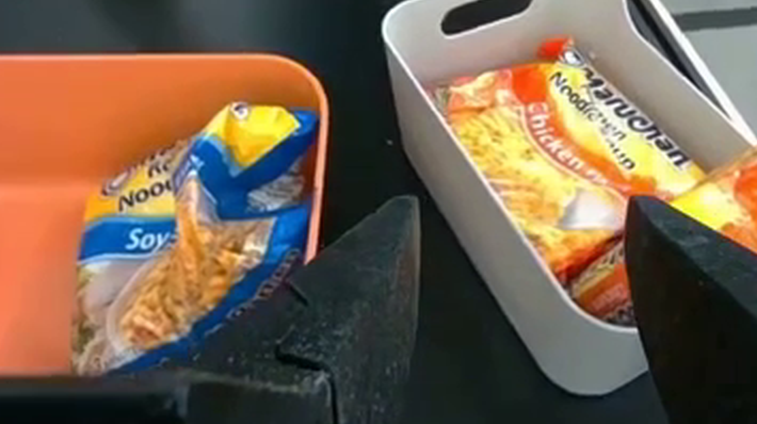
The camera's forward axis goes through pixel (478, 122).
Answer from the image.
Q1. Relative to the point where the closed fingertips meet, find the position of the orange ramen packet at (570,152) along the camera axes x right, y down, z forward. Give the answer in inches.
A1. (1.5, 0.0, 9.0)

